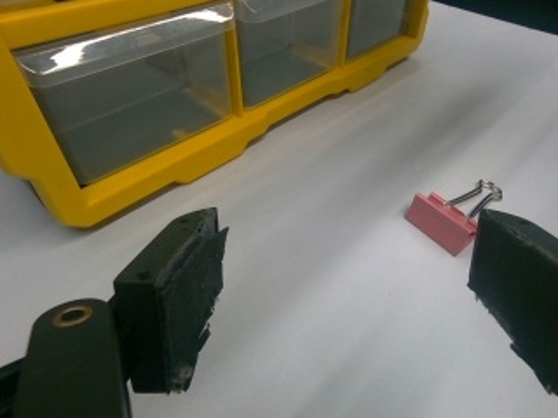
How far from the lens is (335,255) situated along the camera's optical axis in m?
0.228

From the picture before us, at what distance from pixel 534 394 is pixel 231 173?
224mm

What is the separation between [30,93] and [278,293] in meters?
0.151

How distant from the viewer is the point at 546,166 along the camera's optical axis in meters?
0.284

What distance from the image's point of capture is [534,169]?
0.924 feet

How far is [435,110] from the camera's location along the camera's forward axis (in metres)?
0.341

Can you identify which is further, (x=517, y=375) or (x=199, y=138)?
(x=199, y=138)

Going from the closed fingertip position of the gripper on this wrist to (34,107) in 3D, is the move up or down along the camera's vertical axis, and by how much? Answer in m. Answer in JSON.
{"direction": "up", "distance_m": 0.054}

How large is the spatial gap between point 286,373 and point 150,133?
16.6 cm

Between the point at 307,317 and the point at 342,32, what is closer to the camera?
the point at 307,317

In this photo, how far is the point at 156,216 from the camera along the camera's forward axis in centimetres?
25.3

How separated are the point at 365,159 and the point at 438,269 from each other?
10.9 centimetres

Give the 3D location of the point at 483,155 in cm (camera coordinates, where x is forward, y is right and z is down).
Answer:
(29.4, 16.7, -4.3)

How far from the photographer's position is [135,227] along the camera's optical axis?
0.810 feet

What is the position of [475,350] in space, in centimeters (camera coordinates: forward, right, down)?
(18.2, 9.9, 7.2)

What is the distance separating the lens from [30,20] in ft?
0.555

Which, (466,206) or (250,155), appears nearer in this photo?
(466,206)

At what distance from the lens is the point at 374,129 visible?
32.1 centimetres

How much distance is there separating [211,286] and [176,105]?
0.187m

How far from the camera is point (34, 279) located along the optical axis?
0.221 m

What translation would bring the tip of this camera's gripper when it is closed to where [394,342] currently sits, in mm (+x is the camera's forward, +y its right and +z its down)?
(76, 39, 60)

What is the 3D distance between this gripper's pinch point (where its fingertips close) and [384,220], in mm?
144

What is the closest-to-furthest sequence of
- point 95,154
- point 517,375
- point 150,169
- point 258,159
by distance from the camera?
point 517,375, point 95,154, point 150,169, point 258,159

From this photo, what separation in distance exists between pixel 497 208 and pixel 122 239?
0.249m

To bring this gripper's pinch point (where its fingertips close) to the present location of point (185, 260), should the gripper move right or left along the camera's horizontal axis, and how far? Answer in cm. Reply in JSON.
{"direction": "left", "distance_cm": 3.9}

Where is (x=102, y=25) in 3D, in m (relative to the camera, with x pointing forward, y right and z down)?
(0.189, -0.084, -0.088)

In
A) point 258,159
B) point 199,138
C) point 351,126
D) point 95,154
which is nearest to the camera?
point 95,154
